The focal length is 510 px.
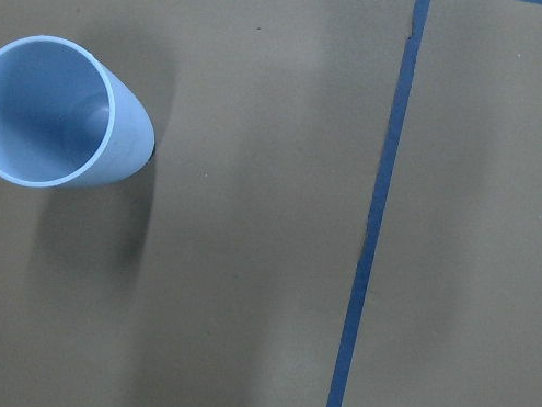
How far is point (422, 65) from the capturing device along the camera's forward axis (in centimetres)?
34.8

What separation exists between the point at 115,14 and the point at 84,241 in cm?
16.6

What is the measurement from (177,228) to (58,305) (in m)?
0.102

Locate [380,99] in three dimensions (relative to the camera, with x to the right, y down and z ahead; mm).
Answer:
(77, -73, 351)

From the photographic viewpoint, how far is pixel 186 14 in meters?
0.364

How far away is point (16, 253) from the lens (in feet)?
1.223

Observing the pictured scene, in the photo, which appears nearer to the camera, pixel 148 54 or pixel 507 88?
pixel 507 88

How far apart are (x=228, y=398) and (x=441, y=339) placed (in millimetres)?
153

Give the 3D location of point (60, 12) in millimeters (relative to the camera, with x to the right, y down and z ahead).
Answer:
(-154, -140, 373)

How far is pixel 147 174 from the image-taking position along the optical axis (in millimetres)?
365

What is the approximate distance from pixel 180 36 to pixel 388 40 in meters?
0.148

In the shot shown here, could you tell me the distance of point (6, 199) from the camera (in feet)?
1.229

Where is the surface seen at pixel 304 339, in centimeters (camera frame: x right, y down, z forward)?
(2.4, 9.4, 35.3)

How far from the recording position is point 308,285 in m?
0.354

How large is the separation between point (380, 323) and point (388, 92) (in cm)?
16.0

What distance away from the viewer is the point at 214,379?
359mm

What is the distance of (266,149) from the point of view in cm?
35.7

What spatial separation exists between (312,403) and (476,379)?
11.3 cm

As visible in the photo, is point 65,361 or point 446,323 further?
point 65,361

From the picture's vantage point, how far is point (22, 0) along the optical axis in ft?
1.233
